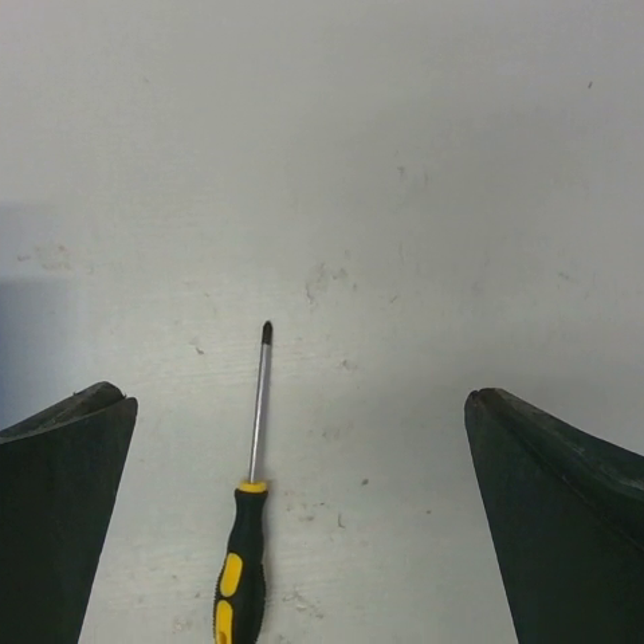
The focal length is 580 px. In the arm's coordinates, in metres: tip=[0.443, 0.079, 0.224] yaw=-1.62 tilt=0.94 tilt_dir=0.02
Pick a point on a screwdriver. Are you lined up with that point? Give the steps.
Screwdriver: pixel (239, 593)
Going straight down, the gripper lands at: (332, 372)
Gap right in the image ≈ -0.053 m
Gap up in the image ≈ -0.128 m
Image right, in the arm's axes = (cos(yaw), sin(yaw)) = (cos(-1.62), sin(-1.62)) = (-0.049, -0.999)
Image up, in the arm's axes = (-sin(yaw), cos(yaw)) = (0.999, -0.049)
Move = gap right × image right + gap up × image up = -0.053 × (-0.049, -0.999) + (-0.128) × (0.999, -0.049) = (-0.125, 0.059) m
Target = tip + move = (0.443, 0.079) + (-0.125, 0.059) = (0.318, 0.138) m
Distance to move = √((-0.125)² + 0.059²) = 0.138 m
Lined up (within 0.02 m)? 0.138 ≥ 0.02, so no
